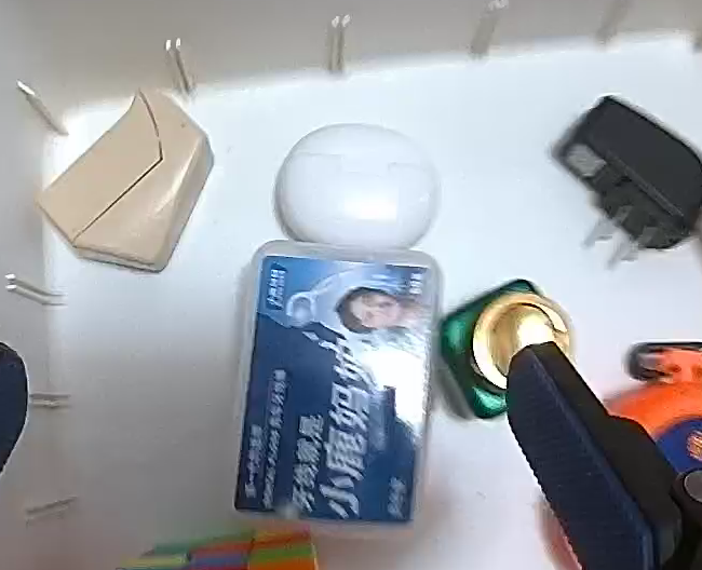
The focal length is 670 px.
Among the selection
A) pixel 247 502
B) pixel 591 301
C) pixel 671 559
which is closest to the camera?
pixel 671 559

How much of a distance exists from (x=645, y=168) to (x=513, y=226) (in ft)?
0.18

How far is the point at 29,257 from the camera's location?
0.21 meters

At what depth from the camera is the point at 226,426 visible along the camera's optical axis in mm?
221

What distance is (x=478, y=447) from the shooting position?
226mm

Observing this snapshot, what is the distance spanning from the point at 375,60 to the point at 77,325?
0.489 feet

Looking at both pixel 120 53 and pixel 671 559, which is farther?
pixel 120 53

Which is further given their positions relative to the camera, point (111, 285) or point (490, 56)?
point (490, 56)

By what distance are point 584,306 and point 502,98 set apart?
8.6 centimetres

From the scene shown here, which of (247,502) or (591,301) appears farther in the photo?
(591,301)

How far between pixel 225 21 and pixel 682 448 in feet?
0.68

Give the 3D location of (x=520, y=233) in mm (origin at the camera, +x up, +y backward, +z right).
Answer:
(17, -240, 63)

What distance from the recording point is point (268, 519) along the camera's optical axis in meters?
0.19

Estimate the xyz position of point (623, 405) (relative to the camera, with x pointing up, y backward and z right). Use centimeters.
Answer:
(-4.3, -20.9, 9.2)

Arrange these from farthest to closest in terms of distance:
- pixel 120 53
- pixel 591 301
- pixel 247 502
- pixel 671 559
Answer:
pixel 591 301
pixel 120 53
pixel 247 502
pixel 671 559

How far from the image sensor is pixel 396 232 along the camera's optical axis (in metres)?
0.22

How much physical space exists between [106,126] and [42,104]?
2.8 cm

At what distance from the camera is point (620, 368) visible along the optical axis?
0.765ft

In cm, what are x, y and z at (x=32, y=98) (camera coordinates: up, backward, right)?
(6.4, -20.9, -11.2)

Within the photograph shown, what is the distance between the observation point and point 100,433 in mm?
218

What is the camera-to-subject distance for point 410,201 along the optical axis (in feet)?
0.72

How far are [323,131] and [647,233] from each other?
5.00 inches

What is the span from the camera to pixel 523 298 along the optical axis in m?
0.19
